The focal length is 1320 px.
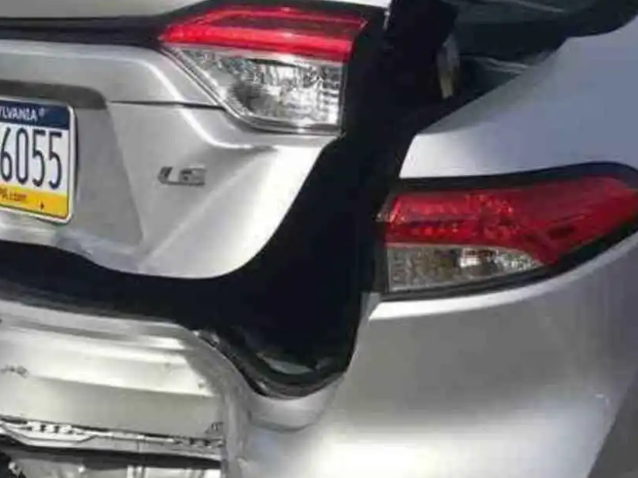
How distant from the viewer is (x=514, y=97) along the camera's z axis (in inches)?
75.0

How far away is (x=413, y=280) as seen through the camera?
1.87 m

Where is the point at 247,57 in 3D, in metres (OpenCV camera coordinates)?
(-0.10, -0.26, 1.90)

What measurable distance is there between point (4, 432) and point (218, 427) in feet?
1.44

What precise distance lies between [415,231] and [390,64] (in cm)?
24

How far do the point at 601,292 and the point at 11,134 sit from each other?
1042 millimetres

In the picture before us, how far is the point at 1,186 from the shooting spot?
2313 mm

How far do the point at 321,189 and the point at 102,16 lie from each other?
0.45 metres

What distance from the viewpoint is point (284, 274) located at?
213 centimetres

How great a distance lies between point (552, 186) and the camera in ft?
6.03

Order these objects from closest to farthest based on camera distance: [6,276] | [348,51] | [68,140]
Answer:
[348,51]
[68,140]
[6,276]

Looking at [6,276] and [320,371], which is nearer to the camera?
[320,371]

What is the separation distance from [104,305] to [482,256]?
81 cm

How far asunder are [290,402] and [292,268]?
231 millimetres

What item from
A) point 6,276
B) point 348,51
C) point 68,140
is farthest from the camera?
point 6,276

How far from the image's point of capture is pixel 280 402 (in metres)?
2.02

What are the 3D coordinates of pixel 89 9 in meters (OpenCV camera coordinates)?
(-0.35, -0.35, 2.08)

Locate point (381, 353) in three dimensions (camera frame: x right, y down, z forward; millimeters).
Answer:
(90, 164, 1883)

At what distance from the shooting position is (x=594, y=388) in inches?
72.8

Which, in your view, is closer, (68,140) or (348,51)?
(348,51)

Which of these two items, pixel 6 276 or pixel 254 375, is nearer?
pixel 254 375

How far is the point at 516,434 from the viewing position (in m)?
1.85

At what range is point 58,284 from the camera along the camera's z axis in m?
2.49
